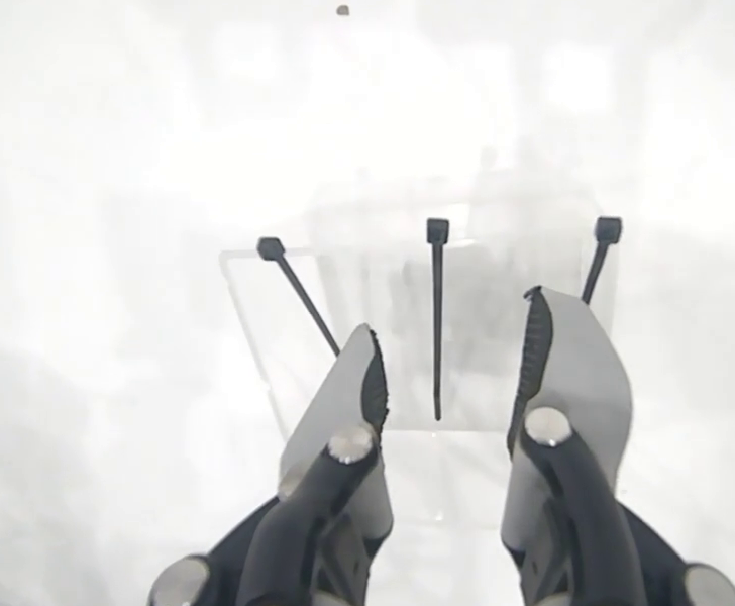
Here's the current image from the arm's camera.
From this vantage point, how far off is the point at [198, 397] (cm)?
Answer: approximately 20.3cm
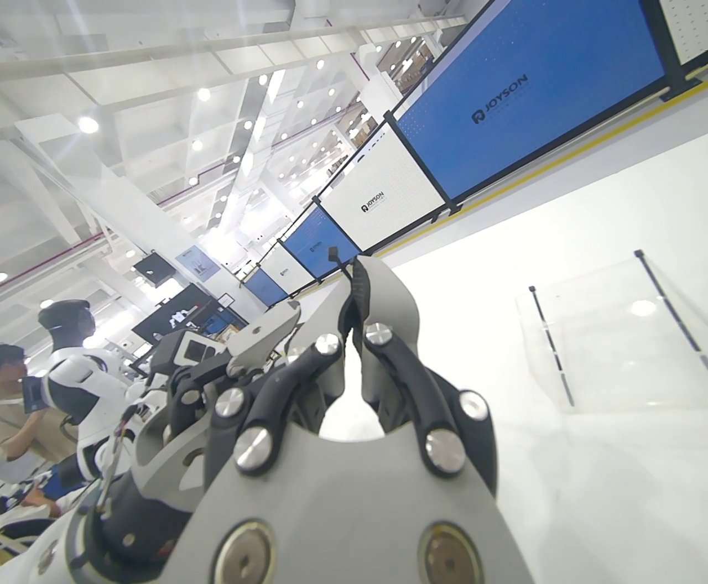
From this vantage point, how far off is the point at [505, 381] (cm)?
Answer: approximately 23.2cm
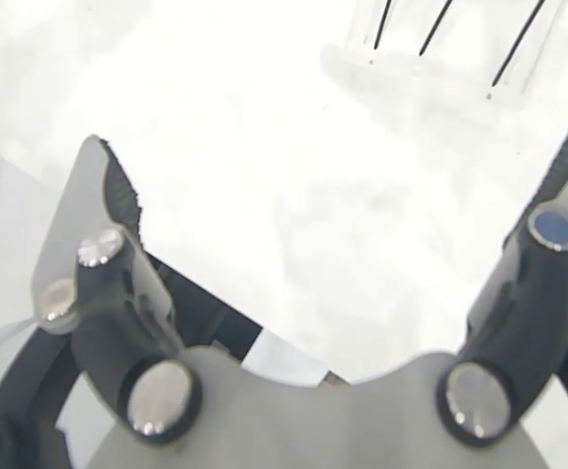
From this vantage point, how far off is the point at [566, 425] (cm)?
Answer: approximately 28.6cm
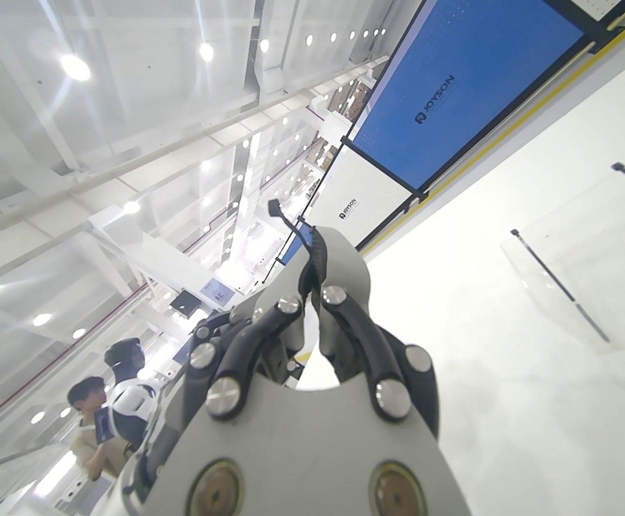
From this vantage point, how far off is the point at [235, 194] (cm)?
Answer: approximately 588.8cm
